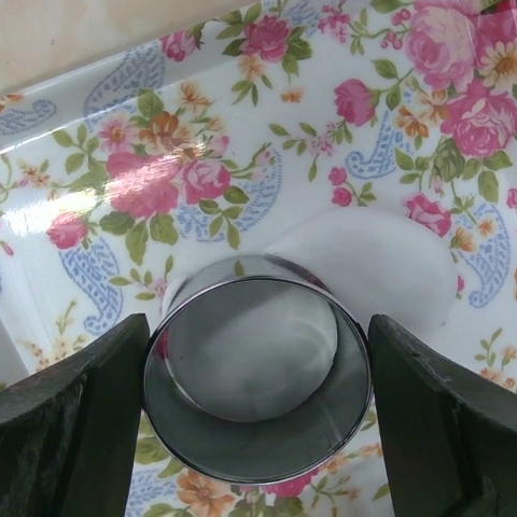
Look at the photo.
- Which way should the gripper move sideways to bump into the white dough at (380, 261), left or right, from the camera's view?
A. right
B. left
- A.
- Is 'go left' good advice for getting the gripper to the white dough, judging by the camera view?
A. yes
B. no
- B.
